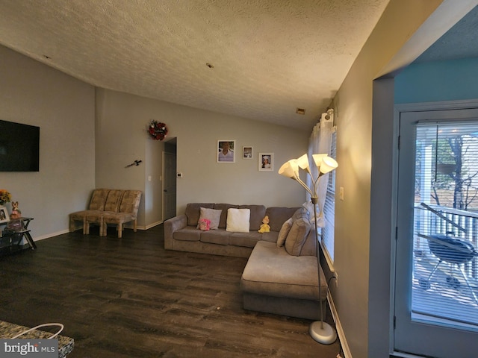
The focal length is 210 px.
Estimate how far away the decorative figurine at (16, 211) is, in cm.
371.1
